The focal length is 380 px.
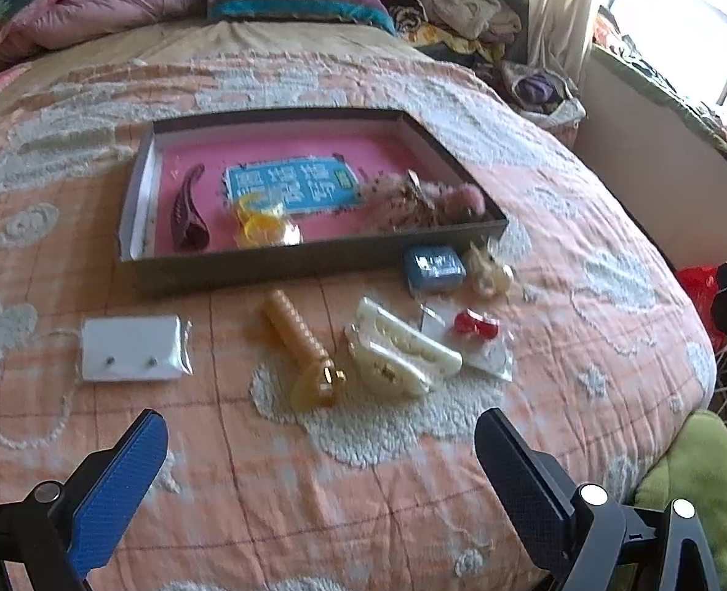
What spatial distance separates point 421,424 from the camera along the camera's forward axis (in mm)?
221

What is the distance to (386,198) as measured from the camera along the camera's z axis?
316 millimetres

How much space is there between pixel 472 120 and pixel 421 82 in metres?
0.170

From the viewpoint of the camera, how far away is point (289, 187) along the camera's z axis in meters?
0.333

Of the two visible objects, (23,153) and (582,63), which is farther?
(582,63)

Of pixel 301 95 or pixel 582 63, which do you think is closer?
pixel 301 95

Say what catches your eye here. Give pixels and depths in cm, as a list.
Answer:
- pearl clip (489, 270): 29.0 cm
- packet (473, 328): 25.8 cm
- blue box (435, 267): 27.3 cm
- pink floor (222, 232): 28.1 cm
- white earring card (132, 348): 19.2 cm
- blue card (289, 184): 33.5 cm

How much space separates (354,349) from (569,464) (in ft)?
0.578

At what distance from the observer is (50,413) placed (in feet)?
0.526

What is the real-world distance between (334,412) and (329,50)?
837mm

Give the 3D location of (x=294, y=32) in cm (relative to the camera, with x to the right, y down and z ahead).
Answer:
(-16.4, -72.7, 84.8)

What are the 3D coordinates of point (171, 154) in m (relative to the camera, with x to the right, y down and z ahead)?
(-0.200, -0.154, 0.348)

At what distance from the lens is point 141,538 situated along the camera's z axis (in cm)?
14.0

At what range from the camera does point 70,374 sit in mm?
179

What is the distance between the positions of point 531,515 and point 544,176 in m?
0.511

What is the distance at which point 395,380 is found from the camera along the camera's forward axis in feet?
0.739

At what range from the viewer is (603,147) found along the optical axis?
1461 mm

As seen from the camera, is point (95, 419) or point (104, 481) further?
point (95, 419)
